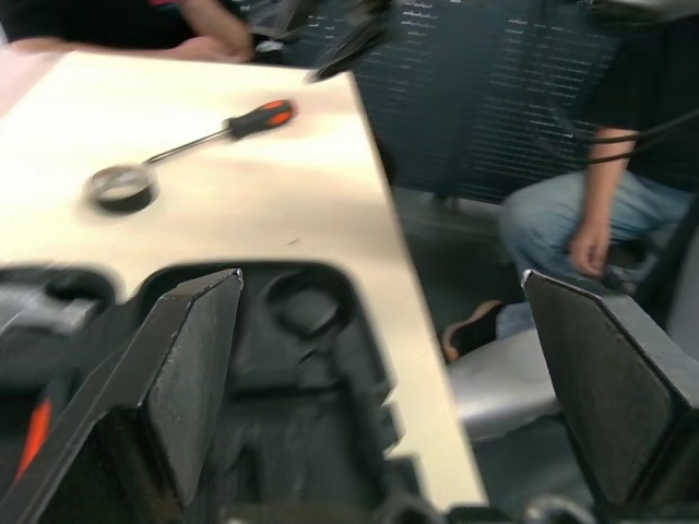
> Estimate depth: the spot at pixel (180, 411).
The depth is 68 millimetres.
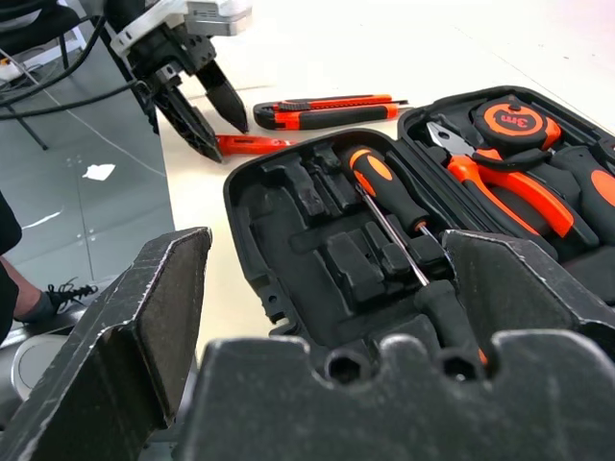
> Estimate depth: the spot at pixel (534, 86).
The depth is 363 millimetres.
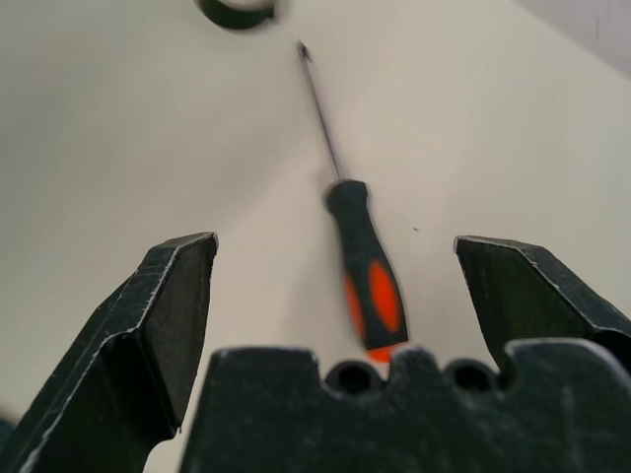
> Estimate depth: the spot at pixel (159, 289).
The depth is 65 millimetres.
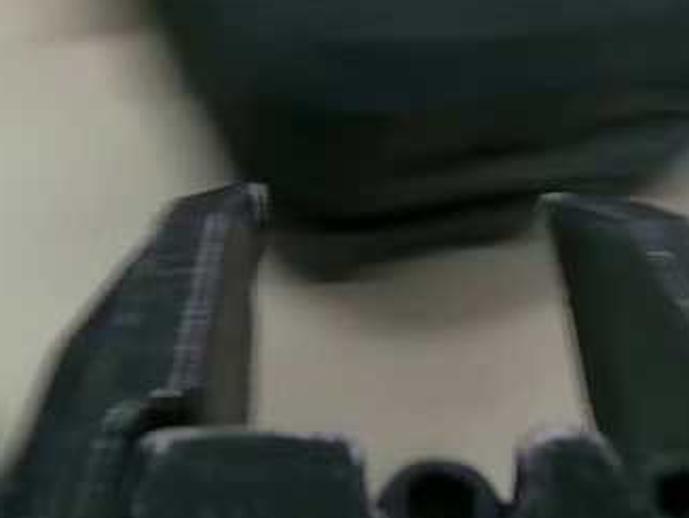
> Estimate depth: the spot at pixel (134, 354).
The depth is 69 millimetres.
